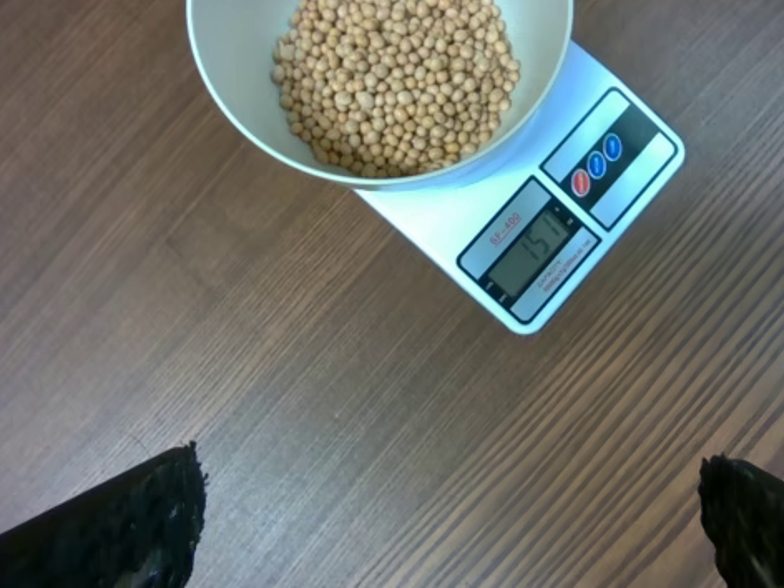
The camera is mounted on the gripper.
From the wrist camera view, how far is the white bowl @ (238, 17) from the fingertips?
252 millimetres
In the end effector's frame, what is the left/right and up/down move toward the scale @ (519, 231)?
right 30 millimetres; down 32 millimetres
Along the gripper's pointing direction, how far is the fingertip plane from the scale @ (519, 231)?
217 millimetres
